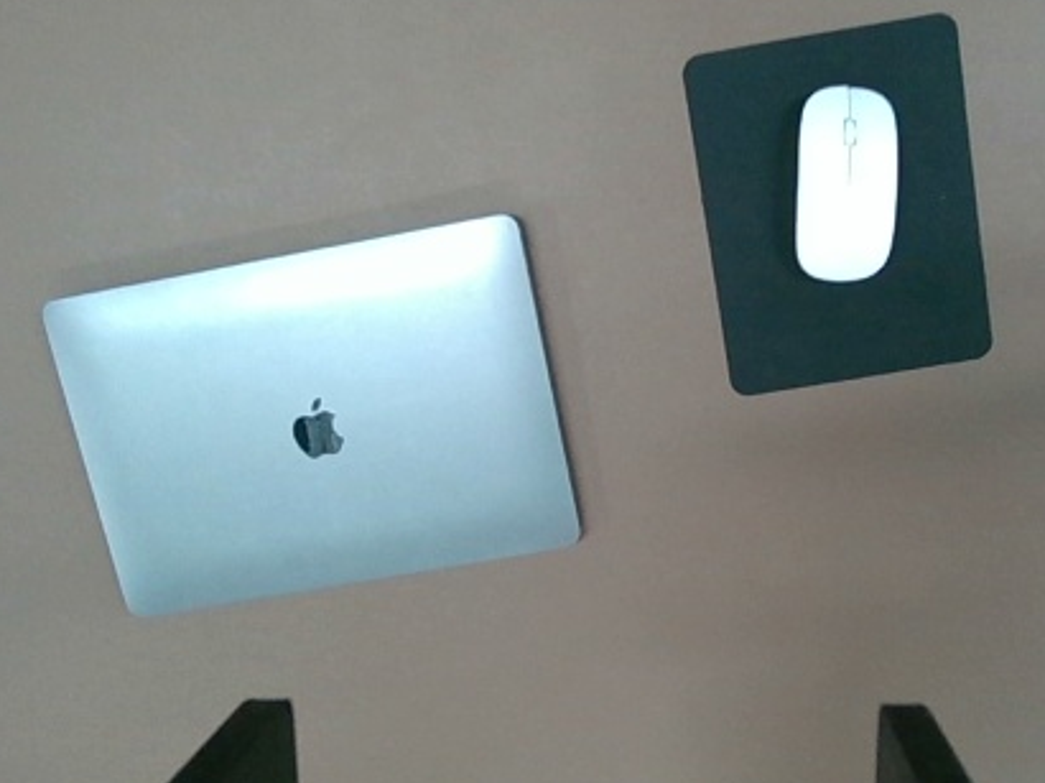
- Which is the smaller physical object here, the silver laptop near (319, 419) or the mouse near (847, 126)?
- The mouse.
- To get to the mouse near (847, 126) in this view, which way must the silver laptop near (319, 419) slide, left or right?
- Right.
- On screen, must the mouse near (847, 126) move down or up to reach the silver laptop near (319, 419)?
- Down.
